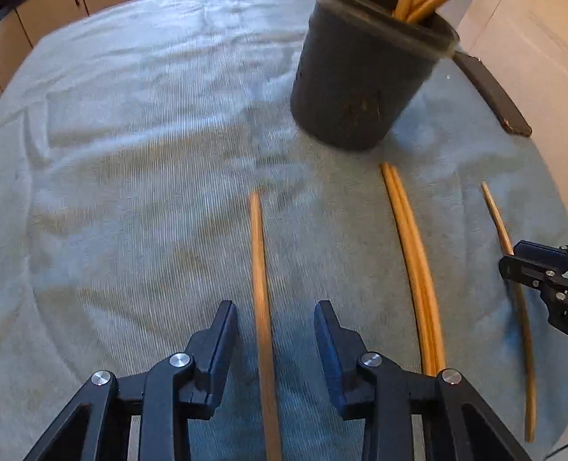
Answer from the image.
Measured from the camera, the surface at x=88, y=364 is 101 millimetres away.
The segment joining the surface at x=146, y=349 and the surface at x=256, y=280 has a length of 66 millimetres.
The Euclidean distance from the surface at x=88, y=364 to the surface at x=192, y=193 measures 113 millimetres.
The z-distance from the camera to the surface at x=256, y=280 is 132 millimetres.
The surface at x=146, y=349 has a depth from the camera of 111 millimetres.
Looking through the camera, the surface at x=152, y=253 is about 129 millimetres away.
